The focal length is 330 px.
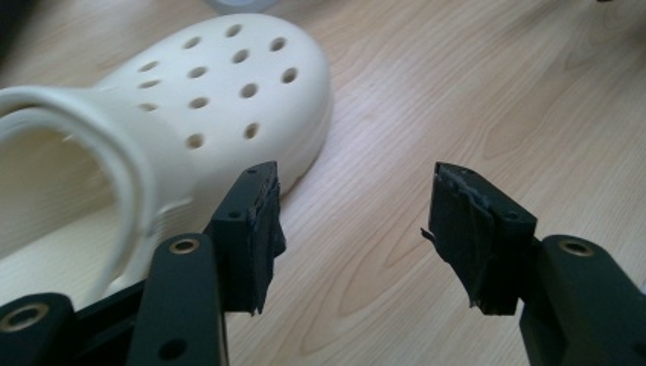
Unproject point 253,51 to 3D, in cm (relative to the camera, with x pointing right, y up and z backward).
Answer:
(-3.7, 7.1, -17.9)

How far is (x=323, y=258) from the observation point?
0.623ft

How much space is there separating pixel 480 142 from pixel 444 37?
99mm

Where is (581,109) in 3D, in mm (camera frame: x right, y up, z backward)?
(206, 58, -259)

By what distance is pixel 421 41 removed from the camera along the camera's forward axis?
264mm

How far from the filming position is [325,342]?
17.3 cm

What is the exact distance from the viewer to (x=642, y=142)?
0.832 feet

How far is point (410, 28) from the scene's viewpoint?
0.27 meters

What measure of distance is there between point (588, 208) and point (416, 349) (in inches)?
6.23

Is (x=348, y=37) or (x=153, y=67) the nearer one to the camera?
(x=153, y=67)

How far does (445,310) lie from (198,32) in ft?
0.68

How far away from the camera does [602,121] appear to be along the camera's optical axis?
25.7cm

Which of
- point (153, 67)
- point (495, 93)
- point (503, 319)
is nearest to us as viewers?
point (153, 67)

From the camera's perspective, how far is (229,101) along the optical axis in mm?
162

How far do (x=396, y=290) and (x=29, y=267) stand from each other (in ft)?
0.64

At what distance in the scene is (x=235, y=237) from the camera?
0.07m

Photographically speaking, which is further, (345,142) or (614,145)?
(614,145)

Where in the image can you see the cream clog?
[183,115]
